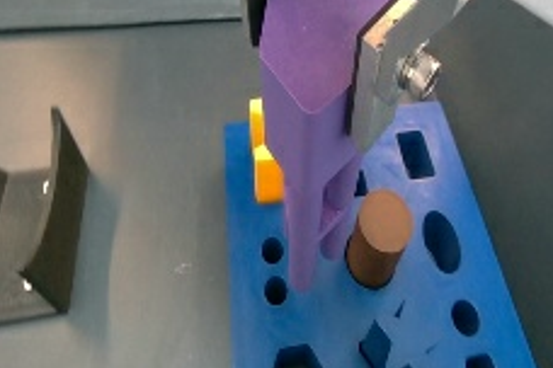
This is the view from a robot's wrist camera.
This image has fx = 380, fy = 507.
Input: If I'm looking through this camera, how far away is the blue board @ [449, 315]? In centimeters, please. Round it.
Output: About 30 cm.
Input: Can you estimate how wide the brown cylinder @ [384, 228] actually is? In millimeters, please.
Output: About 36 mm.
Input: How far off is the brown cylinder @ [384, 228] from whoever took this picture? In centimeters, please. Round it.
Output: About 28 cm.
